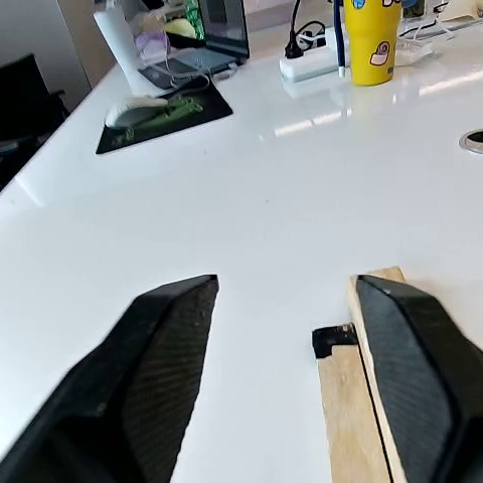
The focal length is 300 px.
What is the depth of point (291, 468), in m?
0.147
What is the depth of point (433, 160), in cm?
30.7
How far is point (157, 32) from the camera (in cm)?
107.8
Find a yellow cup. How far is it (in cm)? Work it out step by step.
Pixel: (371, 19)
Opposite edges: (349, 42), (394, 42)
Span in pixels = 394 − 349 = 45 px
Real span ≈ 6.7 cm
Depth = focal length × real span ÷ span in pixels = 300 × 6.7 ÷ 45 = 44.7 cm
